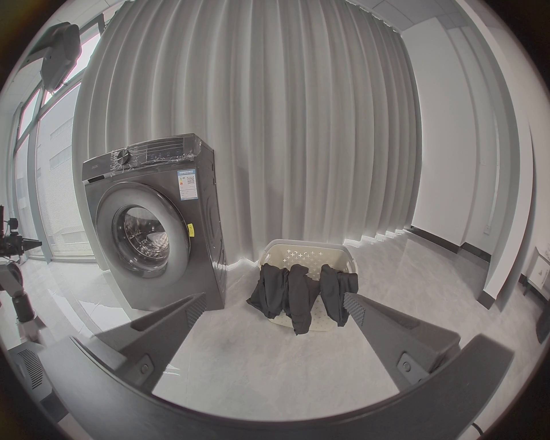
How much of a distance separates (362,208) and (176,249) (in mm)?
1443

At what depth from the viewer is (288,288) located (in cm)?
48.7

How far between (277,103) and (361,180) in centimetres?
94.3

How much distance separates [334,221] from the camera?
1265mm

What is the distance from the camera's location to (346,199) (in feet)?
3.886

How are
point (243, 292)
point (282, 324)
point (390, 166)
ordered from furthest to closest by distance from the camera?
point (390, 166), point (243, 292), point (282, 324)

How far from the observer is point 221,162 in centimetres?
87.0

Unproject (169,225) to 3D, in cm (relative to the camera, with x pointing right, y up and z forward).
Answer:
(-39.1, -2.3, 48.0)

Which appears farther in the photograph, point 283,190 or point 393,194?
point 393,194

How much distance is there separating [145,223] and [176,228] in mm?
275

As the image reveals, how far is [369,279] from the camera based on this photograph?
895 millimetres

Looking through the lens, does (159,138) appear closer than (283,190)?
Yes

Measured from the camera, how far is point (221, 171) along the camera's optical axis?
887 millimetres

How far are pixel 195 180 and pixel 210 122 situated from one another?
574mm

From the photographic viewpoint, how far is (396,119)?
1053 mm

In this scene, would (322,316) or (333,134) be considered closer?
(322,316)

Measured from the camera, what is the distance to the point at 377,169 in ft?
3.934

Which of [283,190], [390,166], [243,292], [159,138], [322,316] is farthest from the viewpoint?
[390,166]

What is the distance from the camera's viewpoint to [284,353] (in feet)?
1.624

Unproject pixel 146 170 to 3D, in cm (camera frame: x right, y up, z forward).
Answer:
(-47.2, 18.1, 42.8)

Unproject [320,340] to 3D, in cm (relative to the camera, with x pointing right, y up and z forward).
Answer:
(20.5, -54.3, 53.8)

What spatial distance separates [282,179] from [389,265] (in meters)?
1.104

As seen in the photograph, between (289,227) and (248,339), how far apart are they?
80.6 centimetres
